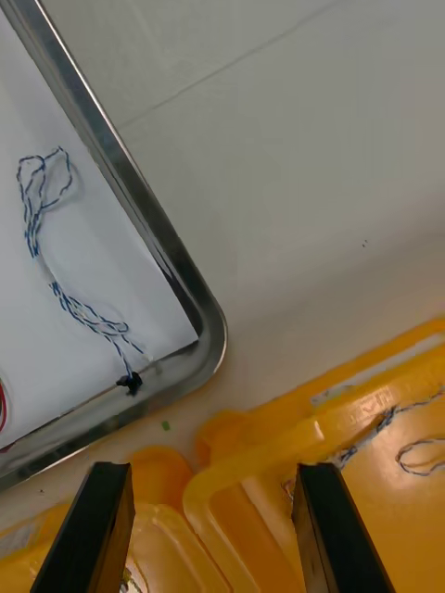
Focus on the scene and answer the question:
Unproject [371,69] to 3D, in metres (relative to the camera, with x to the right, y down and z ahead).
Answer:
(0.097, -0.141, 0.224)

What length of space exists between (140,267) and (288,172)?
4.49 inches

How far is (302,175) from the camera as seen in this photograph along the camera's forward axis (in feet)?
0.774

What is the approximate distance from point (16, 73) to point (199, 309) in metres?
0.179

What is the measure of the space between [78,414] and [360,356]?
0.660 feet

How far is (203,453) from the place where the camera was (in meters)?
0.265

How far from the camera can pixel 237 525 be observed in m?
0.234

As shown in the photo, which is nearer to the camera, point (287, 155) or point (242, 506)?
point (287, 155)

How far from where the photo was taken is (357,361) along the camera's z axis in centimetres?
25.6

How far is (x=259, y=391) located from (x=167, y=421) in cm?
7.1

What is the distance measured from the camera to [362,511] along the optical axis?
285mm

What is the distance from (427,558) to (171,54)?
1.376ft

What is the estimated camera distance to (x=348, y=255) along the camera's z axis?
0.247 m

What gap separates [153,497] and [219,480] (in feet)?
0.141

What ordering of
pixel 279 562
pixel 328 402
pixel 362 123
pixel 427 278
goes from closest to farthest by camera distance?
pixel 328 402 < pixel 362 123 < pixel 427 278 < pixel 279 562

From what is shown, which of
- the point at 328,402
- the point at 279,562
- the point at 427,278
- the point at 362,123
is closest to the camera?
the point at 328,402

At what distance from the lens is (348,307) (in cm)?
25.5

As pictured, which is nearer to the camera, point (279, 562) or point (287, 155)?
point (287, 155)

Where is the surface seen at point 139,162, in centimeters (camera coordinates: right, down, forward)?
(-4.7, -8.4, 23.0)

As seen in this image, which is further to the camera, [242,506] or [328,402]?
[242,506]

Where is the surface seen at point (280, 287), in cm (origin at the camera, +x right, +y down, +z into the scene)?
(4.5, -0.6, 25.1)

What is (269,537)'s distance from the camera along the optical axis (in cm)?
28.1

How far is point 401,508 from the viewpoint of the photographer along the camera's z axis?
0.285m
